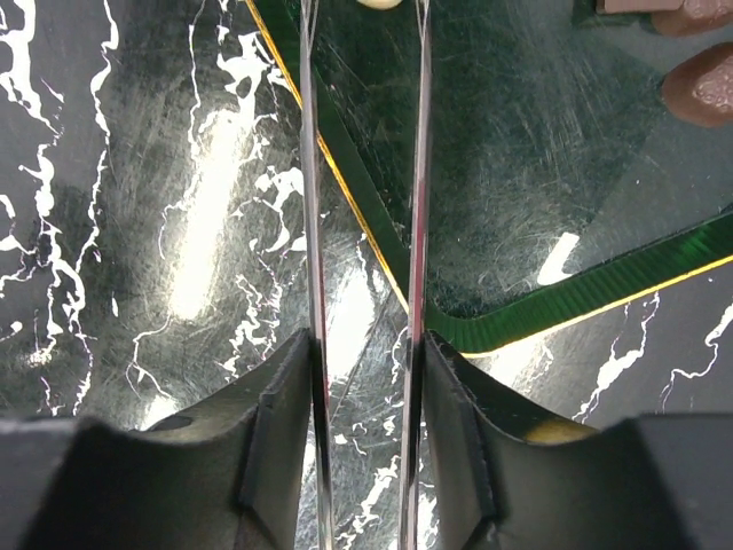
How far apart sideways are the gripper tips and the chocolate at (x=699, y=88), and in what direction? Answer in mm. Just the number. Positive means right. +128
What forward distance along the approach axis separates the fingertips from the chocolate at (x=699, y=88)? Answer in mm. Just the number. 84
